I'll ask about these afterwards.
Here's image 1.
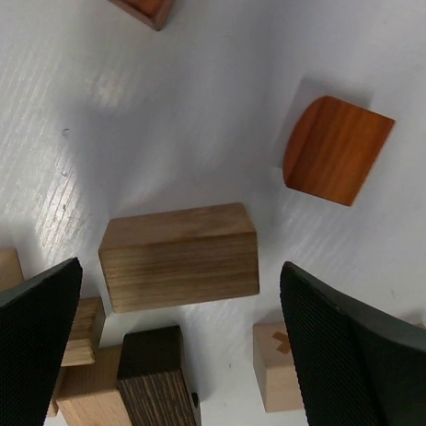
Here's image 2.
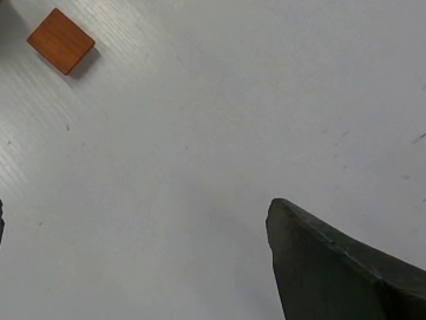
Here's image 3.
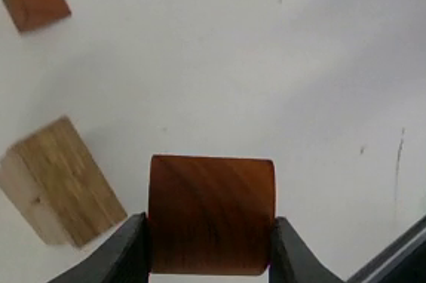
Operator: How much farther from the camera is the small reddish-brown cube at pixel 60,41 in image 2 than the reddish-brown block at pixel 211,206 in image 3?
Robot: 16.5 cm
